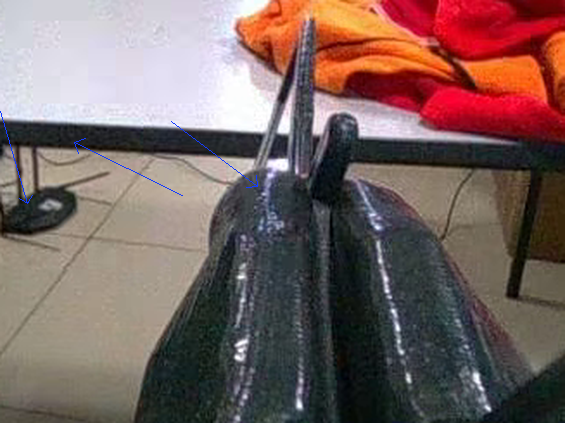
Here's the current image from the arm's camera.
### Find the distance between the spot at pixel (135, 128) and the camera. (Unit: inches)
18.6 inches

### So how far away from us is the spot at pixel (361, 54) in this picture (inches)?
21.0 inches

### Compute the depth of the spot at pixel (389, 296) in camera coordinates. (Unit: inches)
2.8 inches

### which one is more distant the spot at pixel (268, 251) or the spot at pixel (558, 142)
The spot at pixel (558, 142)

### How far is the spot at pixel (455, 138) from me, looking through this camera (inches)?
18.4 inches

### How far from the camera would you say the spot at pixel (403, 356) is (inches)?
2.6 inches

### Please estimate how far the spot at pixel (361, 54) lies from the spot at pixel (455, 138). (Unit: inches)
4.4 inches

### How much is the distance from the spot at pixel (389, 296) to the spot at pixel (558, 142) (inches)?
16.7 inches

